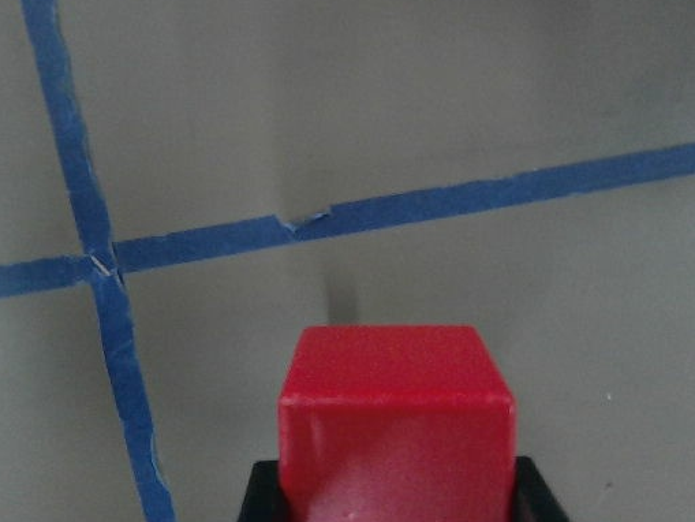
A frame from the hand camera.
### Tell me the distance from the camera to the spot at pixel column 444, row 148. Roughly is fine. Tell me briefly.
19 centimeters.

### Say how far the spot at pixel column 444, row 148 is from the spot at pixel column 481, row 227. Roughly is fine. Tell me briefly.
Roughly 3 centimeters.

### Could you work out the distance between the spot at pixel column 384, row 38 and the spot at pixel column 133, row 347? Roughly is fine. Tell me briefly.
Roughly 12 centimeters.

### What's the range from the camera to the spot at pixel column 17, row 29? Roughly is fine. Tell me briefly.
It's about 18 centimeters away.

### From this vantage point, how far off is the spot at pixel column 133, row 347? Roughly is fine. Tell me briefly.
About 20 centimeters from the camera.

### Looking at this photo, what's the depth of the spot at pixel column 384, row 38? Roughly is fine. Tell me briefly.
Estimated at 19 centimeters.

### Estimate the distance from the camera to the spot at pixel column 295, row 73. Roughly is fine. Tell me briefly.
Close to 19 centimeters.

